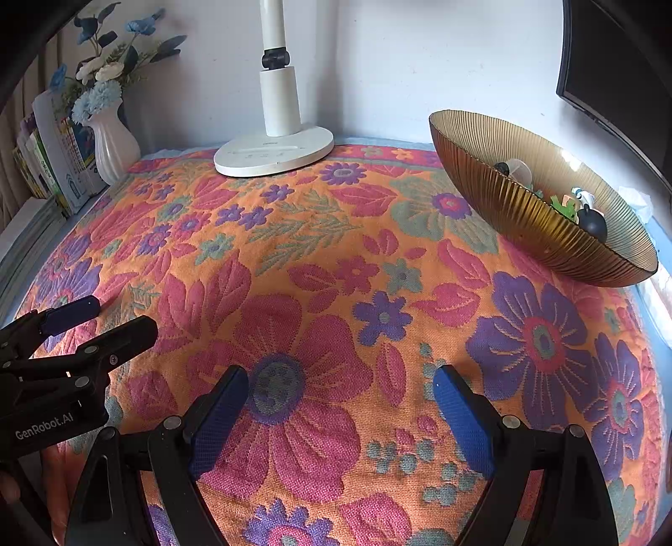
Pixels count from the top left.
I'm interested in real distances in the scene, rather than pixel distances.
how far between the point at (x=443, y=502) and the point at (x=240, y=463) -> approx. 9.3 cm
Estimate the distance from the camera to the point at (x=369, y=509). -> approx. 8.2 cm
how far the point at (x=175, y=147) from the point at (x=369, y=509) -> approx. 62.2 cm
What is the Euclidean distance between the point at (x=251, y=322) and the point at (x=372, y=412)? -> approx. 8.1 cm
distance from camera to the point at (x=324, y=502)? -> approx. 8.4 cm
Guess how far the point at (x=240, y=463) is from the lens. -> approx. 9.3 cm
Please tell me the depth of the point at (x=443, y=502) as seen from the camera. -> approx. 8.0 cm
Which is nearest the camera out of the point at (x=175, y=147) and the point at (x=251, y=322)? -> the point at (x=251, y=322)
